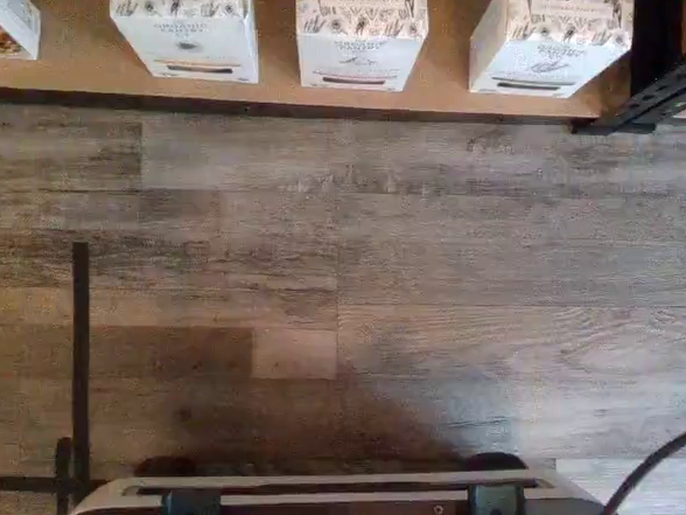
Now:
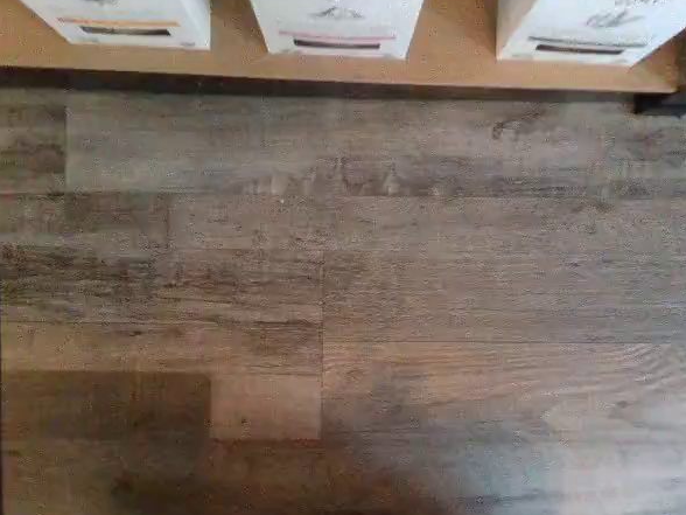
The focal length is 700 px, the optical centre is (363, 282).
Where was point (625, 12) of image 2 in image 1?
[557, 61]
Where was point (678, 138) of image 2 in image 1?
[604, 152]
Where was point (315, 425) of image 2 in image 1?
[332, 368]
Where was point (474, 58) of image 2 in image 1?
[452, 92]
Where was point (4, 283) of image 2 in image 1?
[93, 258]
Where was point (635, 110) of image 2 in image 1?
[572, 131]
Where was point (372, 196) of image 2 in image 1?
[375, 194]
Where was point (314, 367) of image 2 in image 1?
[331, 324]
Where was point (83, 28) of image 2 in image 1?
[169, 66]
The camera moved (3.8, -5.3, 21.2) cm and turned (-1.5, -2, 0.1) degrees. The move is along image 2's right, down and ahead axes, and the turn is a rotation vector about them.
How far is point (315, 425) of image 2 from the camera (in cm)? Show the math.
In image 1: (332, 368)
Lens distortion: small
Without the rotation = (332, 368) rotated by (1.5, 2, -0.1) degrees = (357, 349)
Shift in y = 349 - 425 = -76 px
Pixels from centre = 349 - 282 = 67 px
Depth = (focal length * move down - pixels from centre * move ahead) / shift = (700 * (-5.3) - 67 * 21.2) / (-76) = (-3710 - 1420.4) / (-76) = -5130.4 / (-76) = 67.5 cm
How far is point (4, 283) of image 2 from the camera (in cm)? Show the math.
In image 1: (93, 258)
Lens distortion: small
Without the rotation = (93, 258) rotated by (1.5, 2, -0.1) degrees = (120, 240)
Shift in x = 120 - 4 = 116 px
Pixels from centre = 120 - 363 = -243 px
Depth = (focal length * move right - pixels from centre * move ahead) / shift = (700 * 3.8 - (-243) * 21.2) / 116 = (2660 - (-5151.6)) / 116 = 7811.6 / 116 = 67.3 cm
